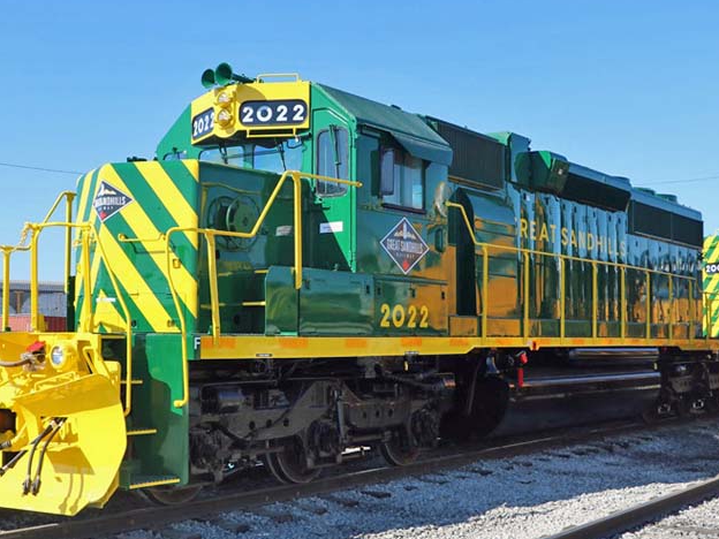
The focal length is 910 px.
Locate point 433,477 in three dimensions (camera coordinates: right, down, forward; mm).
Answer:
(666, 1868, 8185)

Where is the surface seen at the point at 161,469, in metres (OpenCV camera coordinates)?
(-1.32, 1.33, 6.02)

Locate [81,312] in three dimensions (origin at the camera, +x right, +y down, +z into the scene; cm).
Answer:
(-193, 30, 626)

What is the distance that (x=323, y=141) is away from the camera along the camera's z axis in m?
7.42

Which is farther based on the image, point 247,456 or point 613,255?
point 613,255

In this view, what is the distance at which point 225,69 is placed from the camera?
7402 millimetres

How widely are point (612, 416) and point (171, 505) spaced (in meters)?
7.51

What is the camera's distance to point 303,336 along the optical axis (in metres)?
6.75

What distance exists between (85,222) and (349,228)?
6.76 feet

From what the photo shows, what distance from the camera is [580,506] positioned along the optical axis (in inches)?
286

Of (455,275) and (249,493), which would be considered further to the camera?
(455,275)

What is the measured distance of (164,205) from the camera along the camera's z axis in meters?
6.67

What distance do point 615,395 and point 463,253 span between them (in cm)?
412

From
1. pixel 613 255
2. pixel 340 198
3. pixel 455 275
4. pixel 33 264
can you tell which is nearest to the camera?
pixel 33 264

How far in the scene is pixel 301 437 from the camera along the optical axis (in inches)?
292

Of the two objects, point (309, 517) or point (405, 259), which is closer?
point (309, 517)

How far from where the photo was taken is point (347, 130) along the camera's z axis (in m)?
7.30

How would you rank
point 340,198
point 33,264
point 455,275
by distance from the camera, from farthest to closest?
point 455,275 > point 340,198 > point 33,264

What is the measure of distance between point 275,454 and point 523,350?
3.70 metres

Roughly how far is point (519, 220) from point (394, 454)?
3210mm

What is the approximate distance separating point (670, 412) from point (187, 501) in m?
9.54

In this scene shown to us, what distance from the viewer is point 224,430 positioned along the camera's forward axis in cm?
661

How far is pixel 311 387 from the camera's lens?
24.0 feet
